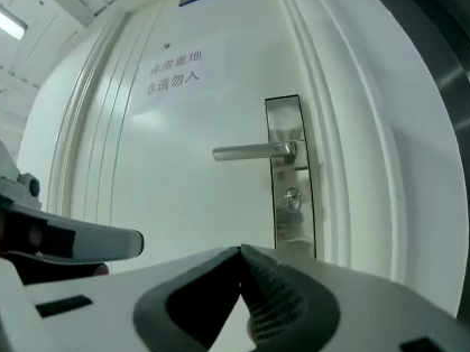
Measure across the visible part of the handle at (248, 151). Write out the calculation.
Real span ~ 12.9 cm
Edges: (212, 152), (295, 150)
Span in the image = sqrt((295 - 212)**2 + (152 - 150)**2) = 83 px
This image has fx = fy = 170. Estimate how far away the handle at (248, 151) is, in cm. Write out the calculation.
Depth = focal length * real span / span in the image = 170 * 12.9 / 83 = 26.4 cm
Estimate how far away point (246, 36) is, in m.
0.396
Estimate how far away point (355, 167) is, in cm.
23.4
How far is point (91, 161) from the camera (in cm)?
46.4
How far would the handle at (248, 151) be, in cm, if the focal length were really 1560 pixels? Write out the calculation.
Depth = focal length * real span / span in the image = 1560 * 12.9 / 83 = 242.5 cm
